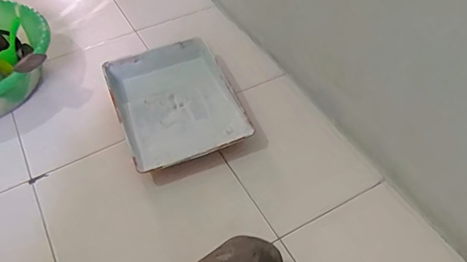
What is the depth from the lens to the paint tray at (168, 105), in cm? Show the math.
Opposite edges: (118, 120), (229, 84)
Real span parallel to the image plane ~ 28.7 cm
Span in the image = sqrt((229 - 118)**2 + (120 - 84)**2) = 117 px
Focal length ~ 410 px
Depth = focal length * real span / span in the image = 410 * 28.7 / 117 = 100.6 cm
